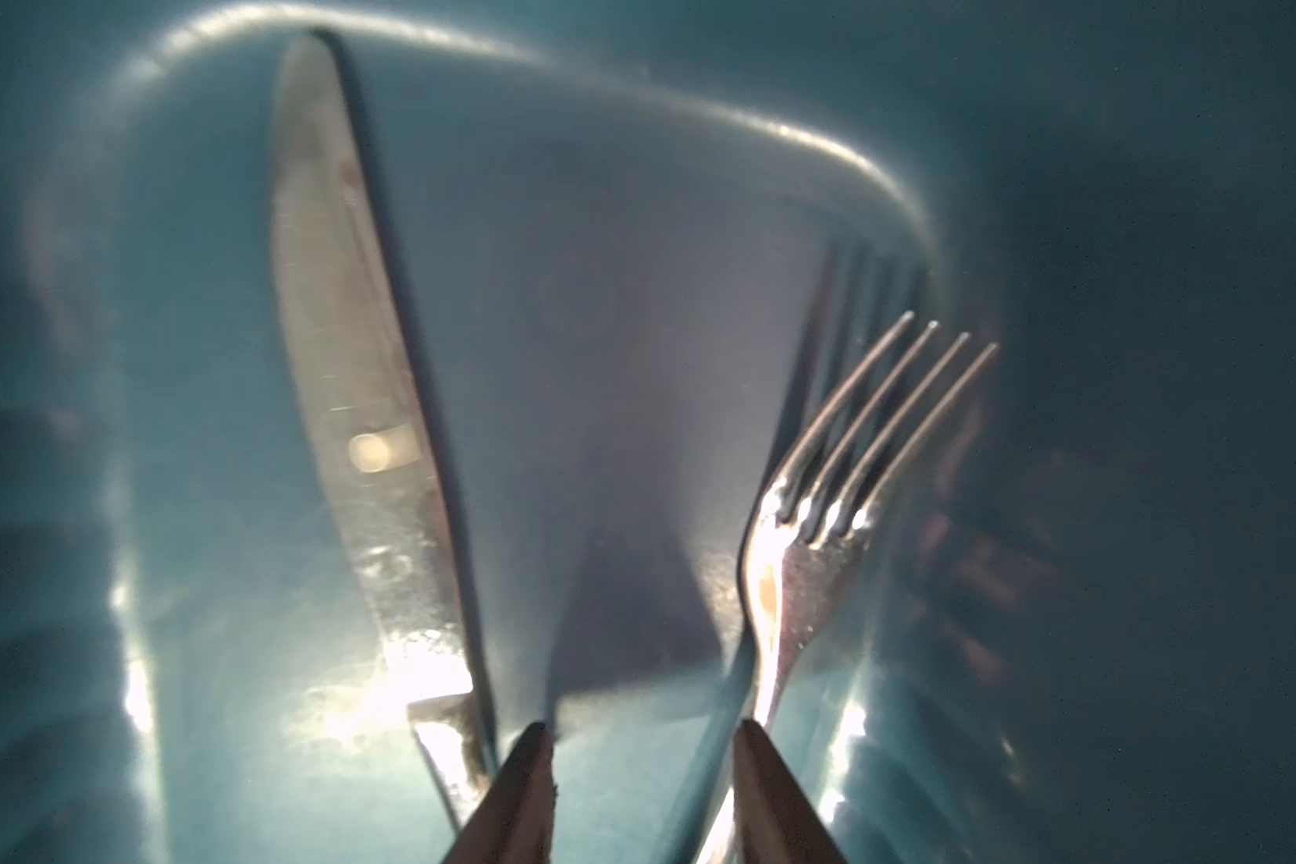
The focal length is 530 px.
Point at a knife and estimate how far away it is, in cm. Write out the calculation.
Position in the image: (355, 389)
Edge pixels: (312, 449), (426, 420)
Span in the image = √((426 − 312)² + (449 − 420)²) = 118 px
Actual span ≈ 1.9 cm
Distance from the camera = focal length × actual span ÷ span in the image = 530 × 1.9 ÷ 118 = 8.5 cm
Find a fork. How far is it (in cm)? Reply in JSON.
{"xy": [817, 520], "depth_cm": 9.8}
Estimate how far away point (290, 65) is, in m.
0.07
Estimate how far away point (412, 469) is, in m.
0.09
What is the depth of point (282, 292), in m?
0.08
